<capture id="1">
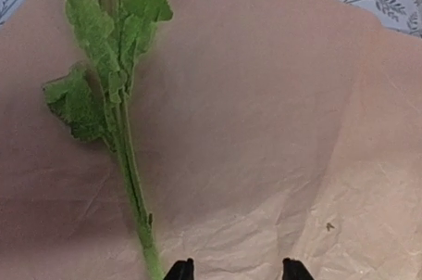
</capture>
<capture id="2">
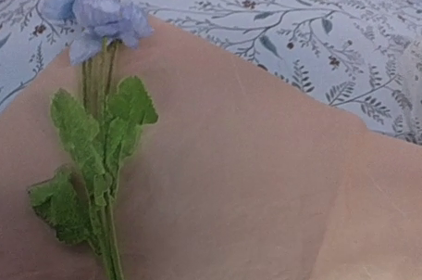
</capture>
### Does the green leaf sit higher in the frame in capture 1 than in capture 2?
yes

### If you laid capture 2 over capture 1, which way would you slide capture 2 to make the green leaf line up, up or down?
up

